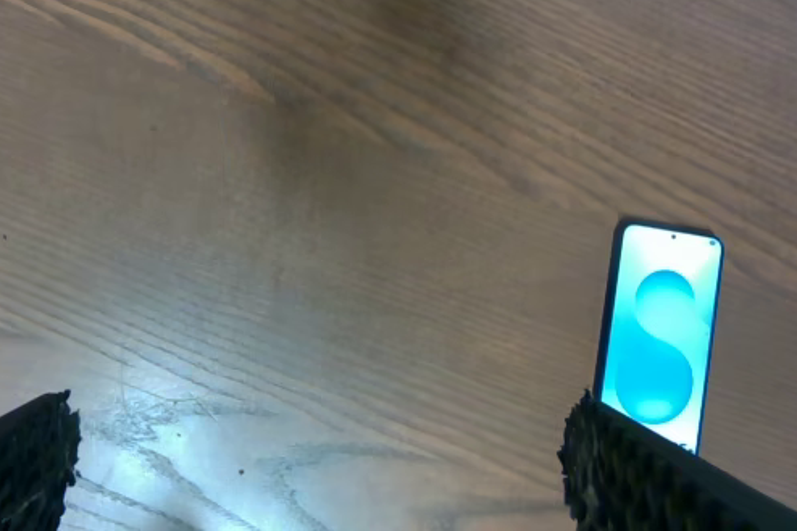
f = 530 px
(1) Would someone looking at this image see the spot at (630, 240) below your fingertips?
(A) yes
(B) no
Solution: B
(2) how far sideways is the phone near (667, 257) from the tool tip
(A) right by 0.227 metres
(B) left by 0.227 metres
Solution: A
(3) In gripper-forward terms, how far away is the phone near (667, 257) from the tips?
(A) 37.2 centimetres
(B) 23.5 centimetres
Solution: B
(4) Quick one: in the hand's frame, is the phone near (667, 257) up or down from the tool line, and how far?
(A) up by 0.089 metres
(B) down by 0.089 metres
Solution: B
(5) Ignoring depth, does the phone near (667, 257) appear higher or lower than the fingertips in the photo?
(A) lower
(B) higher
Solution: B
